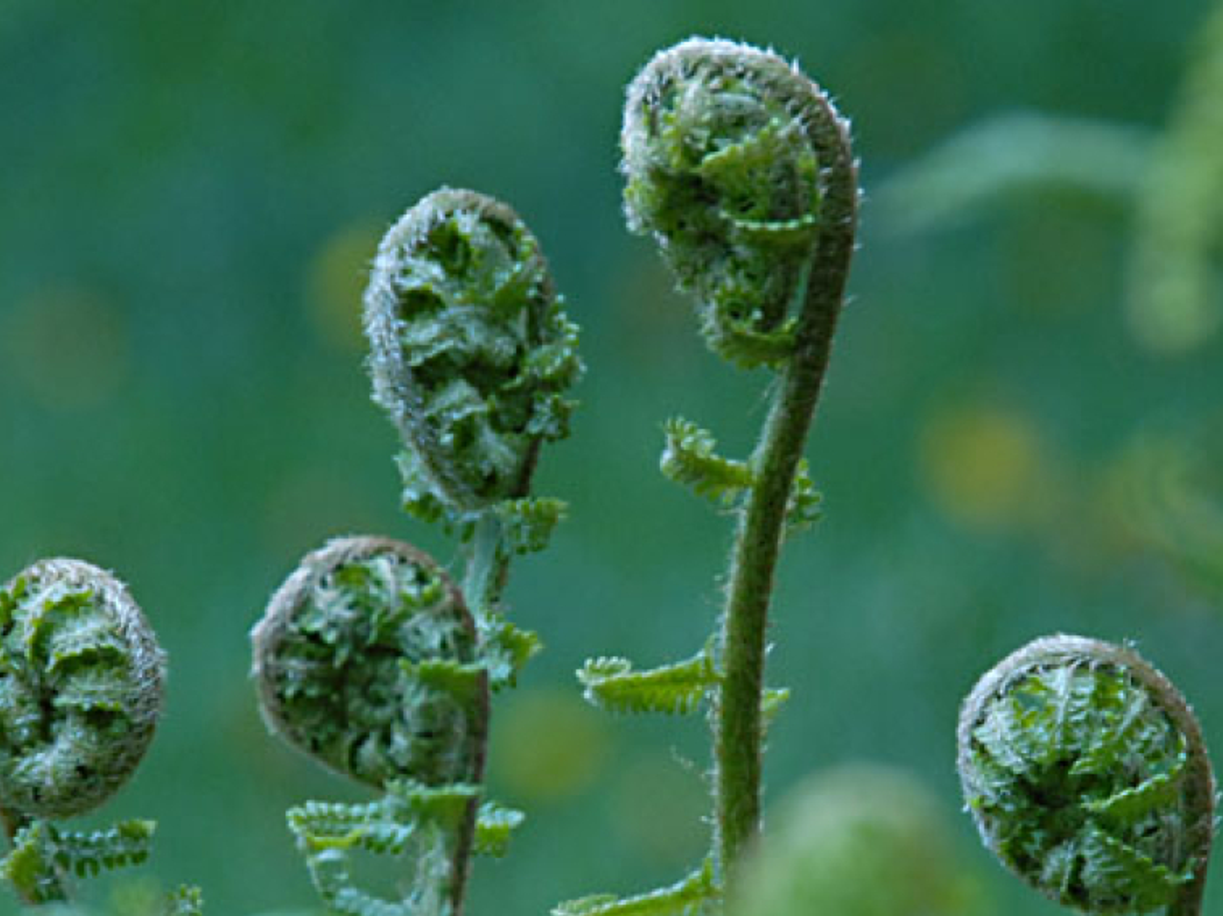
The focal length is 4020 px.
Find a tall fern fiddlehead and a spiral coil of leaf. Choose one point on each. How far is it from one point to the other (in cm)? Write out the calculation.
Tall fern fiddlehead: at (1097, 813), depth ~ 48.6 cm
Spiral coil of leaf: at (468, 350), depth ~ 50.1 cm
Difference in the image plane ~ 9.6 cm
Depth difference = 50.1 - 48.6 = 1.5 cm
Distance = sqrt(difference in the image plane**2 + depth difference**2) = sqrt(9.6**2 + 1.5**2) = 9.7 cm
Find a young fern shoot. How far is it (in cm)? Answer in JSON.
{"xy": [413, 621], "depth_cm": 48.1}
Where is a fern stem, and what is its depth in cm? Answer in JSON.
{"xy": [1175, 910], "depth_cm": 50.3}
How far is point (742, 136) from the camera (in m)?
0.48
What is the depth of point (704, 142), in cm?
48.4
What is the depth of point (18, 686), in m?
0.50
